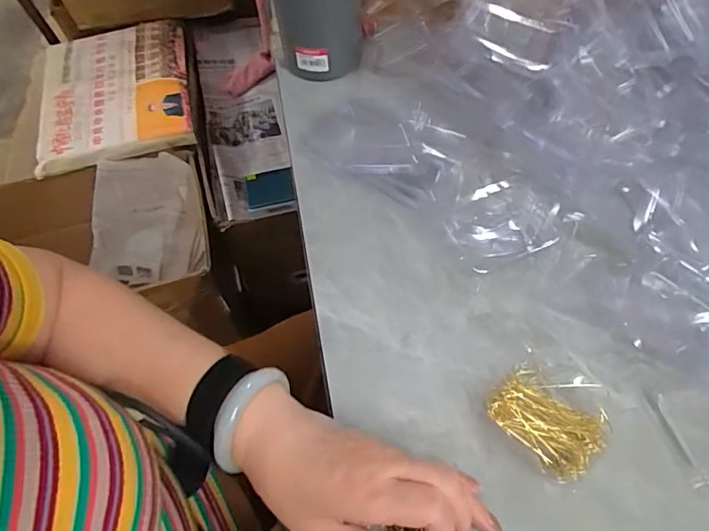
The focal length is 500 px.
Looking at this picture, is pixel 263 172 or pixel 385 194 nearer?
pixel 385 194

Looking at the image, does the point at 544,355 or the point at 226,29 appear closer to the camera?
the point at 544,355

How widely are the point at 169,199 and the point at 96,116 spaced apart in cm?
20.0

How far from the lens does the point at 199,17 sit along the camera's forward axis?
1.112 metres

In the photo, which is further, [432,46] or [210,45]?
[210,45]

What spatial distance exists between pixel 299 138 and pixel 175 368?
0.259m

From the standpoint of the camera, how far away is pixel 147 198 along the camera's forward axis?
3.363 feet

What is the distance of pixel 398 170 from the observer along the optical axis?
42.0 cm

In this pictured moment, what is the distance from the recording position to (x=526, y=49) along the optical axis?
0.428 m

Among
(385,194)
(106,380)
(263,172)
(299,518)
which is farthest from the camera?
(263,172)

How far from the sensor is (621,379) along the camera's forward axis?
35.1 cm

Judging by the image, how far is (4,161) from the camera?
1.880 metres

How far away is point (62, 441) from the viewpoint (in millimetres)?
254

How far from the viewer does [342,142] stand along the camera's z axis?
473mm

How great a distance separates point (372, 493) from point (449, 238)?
219mm

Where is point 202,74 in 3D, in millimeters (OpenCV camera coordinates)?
(-331, -418, 1103)

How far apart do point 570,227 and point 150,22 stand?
103.2 cm

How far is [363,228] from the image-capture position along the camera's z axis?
0.425m

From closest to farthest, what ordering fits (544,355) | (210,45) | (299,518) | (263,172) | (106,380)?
1. (299,518)
2. (106,380)
3. (544,355)
4. (263,172)
5. (210,45)

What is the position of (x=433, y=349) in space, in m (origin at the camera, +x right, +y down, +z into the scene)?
(0.059, 0.063, 0.370)

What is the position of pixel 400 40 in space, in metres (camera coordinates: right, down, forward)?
(0.044, -0.215, 0.479)

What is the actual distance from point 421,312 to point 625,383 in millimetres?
151

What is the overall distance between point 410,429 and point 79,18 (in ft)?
3.830
